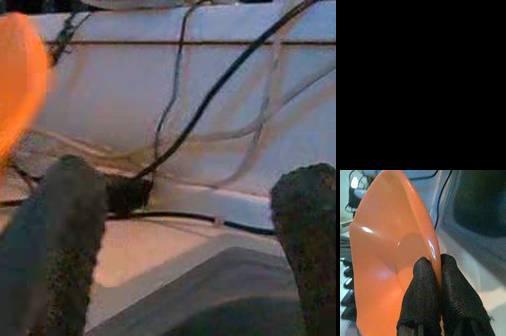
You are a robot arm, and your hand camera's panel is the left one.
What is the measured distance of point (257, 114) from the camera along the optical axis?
1.577 feet

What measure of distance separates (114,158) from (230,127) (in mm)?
162

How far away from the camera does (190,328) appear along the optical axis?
0.35m

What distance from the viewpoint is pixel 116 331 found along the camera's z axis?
32.8cm

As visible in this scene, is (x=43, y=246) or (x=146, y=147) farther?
(x=146, y=147)

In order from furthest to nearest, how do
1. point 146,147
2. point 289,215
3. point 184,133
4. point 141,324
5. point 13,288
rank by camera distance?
point 146,147, point 184,133, point 141,324, point 289,215, point 13,288

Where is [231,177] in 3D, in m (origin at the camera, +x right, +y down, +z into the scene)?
(0.067, 0.010, 0.516)

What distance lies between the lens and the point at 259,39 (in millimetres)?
430

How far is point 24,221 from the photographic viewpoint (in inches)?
2.98

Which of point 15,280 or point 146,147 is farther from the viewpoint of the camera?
point 146,147

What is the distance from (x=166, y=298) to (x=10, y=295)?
32.3 cm

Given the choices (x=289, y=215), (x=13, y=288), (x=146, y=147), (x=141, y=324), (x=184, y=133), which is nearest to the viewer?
(x=13, y=288)

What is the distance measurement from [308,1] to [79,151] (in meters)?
0.34

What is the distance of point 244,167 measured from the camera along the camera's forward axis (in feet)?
1.66

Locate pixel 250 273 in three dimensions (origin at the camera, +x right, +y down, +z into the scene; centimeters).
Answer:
(7.0, 9.0, 42.2)

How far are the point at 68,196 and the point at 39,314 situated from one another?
0.03m

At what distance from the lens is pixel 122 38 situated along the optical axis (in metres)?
0.56

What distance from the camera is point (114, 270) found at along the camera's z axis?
0.42 m

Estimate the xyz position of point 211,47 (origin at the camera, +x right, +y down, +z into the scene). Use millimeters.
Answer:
(44, -123, 499)

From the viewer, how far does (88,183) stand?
0.09 meters

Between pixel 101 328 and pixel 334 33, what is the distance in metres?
0.31

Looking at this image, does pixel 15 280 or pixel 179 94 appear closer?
pixel 15 280

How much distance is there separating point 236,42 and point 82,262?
43.3cm
